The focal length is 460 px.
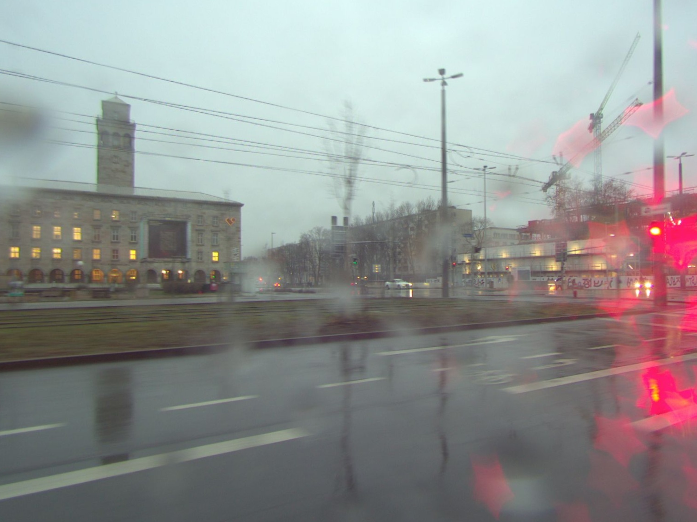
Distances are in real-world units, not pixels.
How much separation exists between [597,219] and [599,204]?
0.65 m

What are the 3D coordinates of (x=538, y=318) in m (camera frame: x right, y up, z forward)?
(5.59, -1.63, 13.37)

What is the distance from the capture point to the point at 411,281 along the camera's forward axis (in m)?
65.0

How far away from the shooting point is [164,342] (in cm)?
849

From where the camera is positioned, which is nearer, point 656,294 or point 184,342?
point 184,342

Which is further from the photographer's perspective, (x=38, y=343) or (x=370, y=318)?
(x=370, y=318)

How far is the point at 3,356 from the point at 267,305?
1153 centimetres

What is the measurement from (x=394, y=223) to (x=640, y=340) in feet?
44.4

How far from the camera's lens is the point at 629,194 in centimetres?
2014

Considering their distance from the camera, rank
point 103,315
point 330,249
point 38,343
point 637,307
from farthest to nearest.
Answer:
1. point 330,249
2. point 637,307
3. point 103,315
4. point 38,343

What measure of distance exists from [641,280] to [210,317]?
18213 mm

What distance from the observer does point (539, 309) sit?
1477cm

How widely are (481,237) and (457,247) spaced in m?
1.59

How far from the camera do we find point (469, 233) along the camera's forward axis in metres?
28.4

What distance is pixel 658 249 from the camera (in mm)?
19550

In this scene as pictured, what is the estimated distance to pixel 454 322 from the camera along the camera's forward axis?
461 inches

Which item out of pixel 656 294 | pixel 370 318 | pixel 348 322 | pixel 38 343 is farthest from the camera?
pixel 656 294

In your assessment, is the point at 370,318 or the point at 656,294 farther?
the point at 656,294

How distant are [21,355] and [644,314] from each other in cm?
2198

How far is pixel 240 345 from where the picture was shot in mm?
8743

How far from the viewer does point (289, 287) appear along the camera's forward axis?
55.9 metres

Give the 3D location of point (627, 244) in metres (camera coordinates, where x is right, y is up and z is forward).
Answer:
(12.39, 0.73, 20.22)

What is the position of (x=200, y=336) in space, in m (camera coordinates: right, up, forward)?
(-3.02, -1.48, 9.29)
